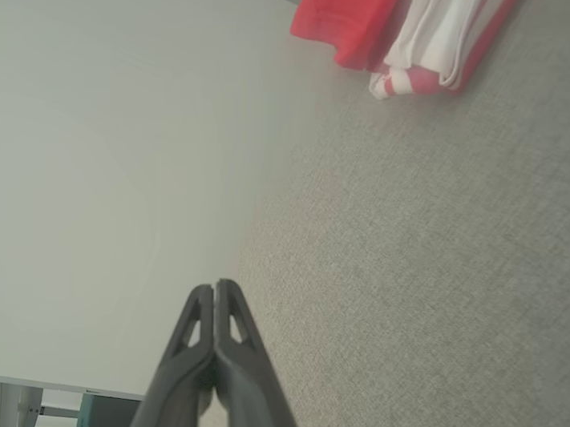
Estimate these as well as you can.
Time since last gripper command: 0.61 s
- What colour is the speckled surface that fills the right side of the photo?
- Greyish beige
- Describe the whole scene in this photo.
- A dark gripper reaches in from the bottom over a plain, speckled grey-beige surface. Some red and white cloth lies near the top, and a smooth pale area fills much of the left side. A bit of dark and metallic-looking structure shows in the bottom left corner.
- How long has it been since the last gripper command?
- 0.61 s
- Quick one: depth of the garment near [404, 6]? Tell me briefly.
- I'd estimate 208 millimetres.
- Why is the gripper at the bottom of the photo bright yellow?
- The gripper isn't bright yellow; it is dark grey.
